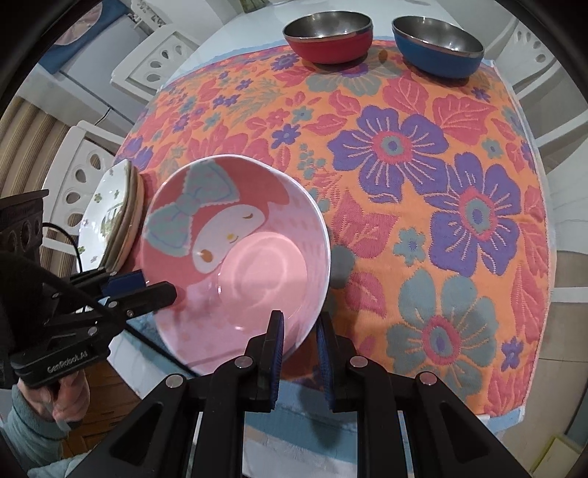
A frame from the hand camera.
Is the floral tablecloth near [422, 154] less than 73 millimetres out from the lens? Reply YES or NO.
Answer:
NO
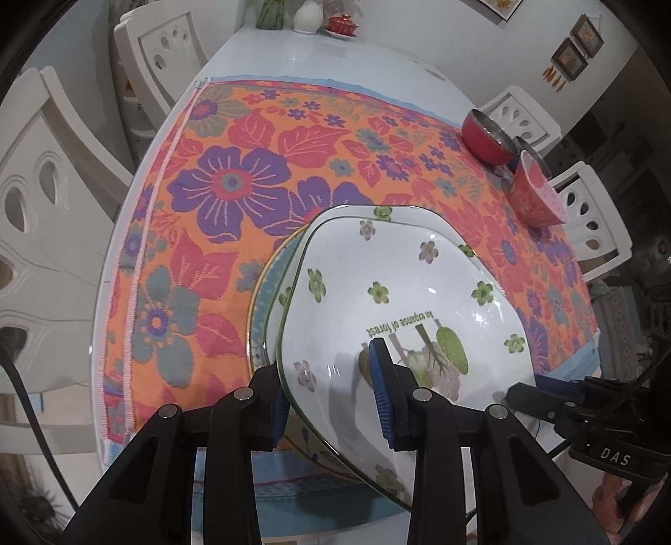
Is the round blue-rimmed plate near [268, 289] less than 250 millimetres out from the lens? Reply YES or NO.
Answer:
YES
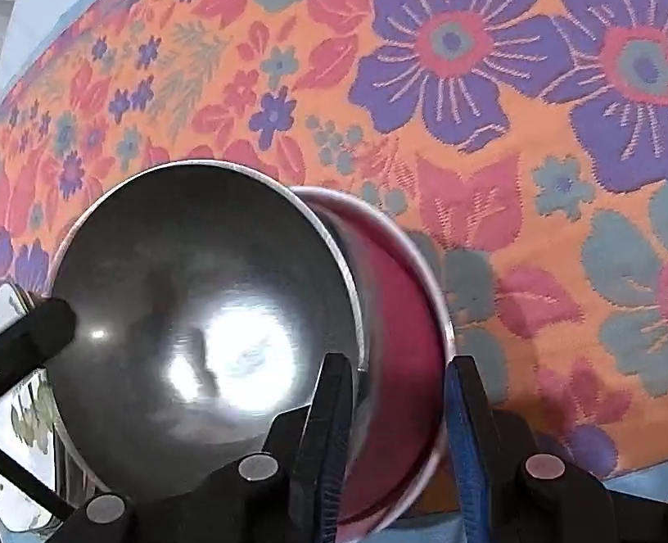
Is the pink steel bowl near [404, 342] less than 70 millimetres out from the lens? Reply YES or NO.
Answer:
NO
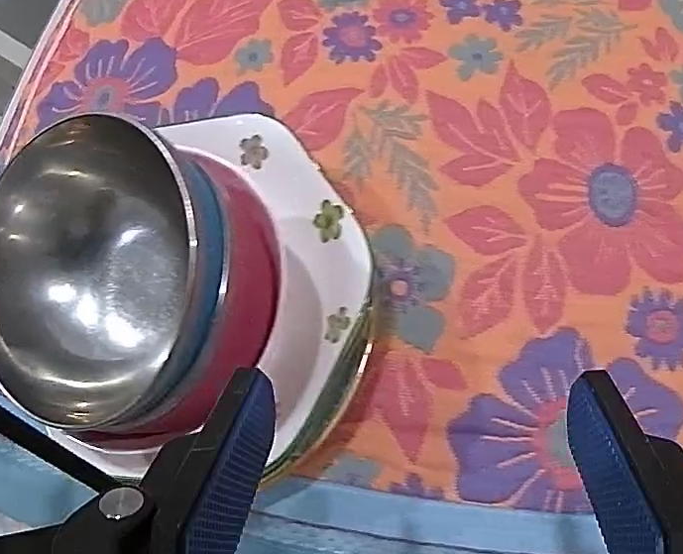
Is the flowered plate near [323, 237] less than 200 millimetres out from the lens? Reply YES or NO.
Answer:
NO
